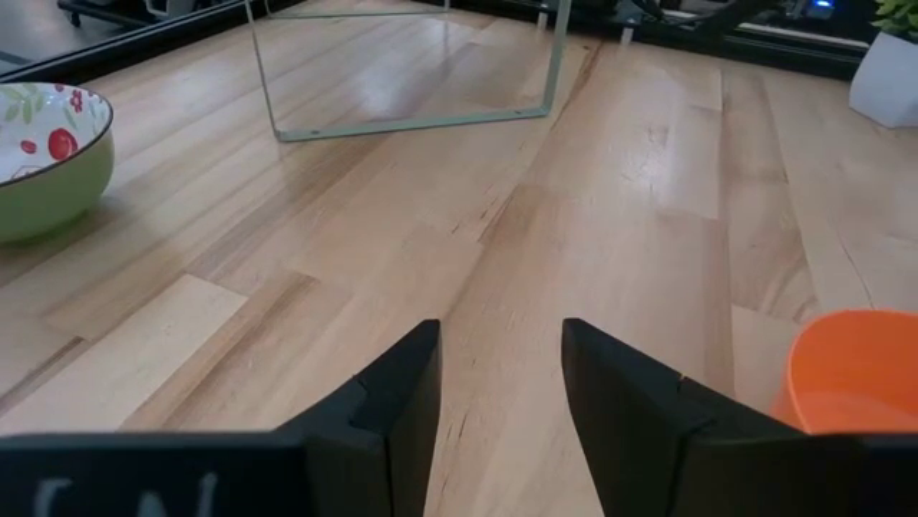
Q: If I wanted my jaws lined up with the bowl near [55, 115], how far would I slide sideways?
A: Best guess: 0.251 meters to the left.
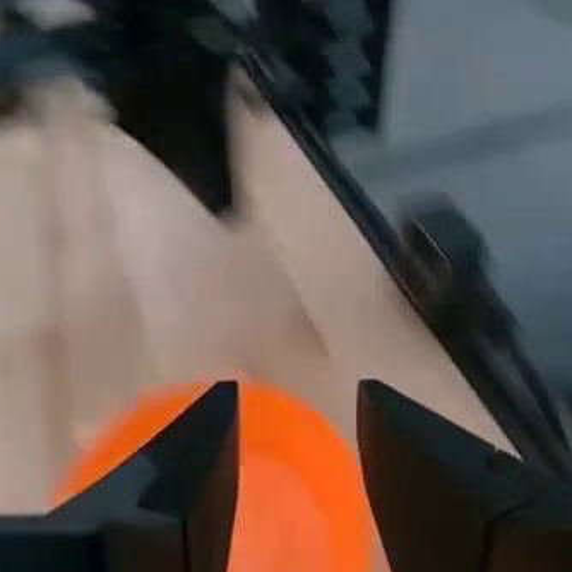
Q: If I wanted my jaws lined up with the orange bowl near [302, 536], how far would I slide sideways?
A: Best guess: 0.011 meters to the right.
